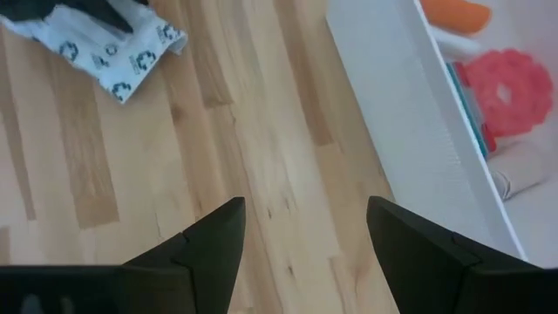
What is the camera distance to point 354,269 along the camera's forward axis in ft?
1.265

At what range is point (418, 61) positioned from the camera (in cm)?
22.6

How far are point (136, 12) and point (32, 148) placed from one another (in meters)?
0.209

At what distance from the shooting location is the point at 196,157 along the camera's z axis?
372mm

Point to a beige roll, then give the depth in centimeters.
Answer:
[523,166], 37.9 centimeters

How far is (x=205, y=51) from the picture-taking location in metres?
0.392

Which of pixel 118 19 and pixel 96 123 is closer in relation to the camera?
pixel 118 19

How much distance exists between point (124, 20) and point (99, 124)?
131mm

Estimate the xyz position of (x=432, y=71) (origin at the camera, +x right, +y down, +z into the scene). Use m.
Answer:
(0.115, -0.066, 0.213)

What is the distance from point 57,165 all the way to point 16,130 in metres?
0.065

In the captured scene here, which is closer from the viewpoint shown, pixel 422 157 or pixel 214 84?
pixel 422 157

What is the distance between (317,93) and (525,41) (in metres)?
0.299

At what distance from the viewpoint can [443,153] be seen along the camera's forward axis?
0.237 metres

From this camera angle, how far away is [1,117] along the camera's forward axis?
343 mm

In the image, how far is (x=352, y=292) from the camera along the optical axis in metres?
0.381

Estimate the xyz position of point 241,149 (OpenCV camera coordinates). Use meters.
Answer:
(-0.052, -0.013, 0.383)

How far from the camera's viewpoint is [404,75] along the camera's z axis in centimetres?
25.7
